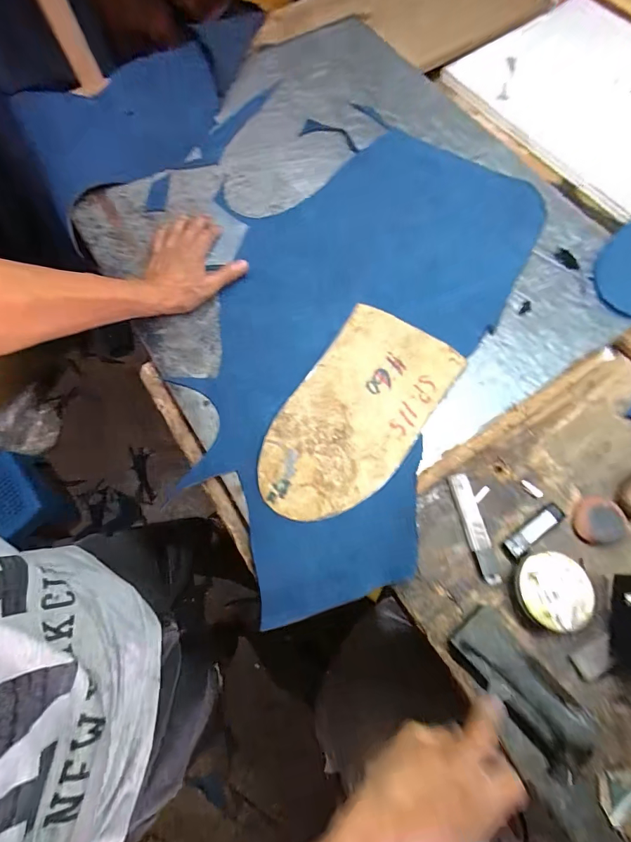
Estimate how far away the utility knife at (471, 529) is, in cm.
44.0
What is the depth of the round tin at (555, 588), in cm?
41.0
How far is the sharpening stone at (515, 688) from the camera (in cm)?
38.9
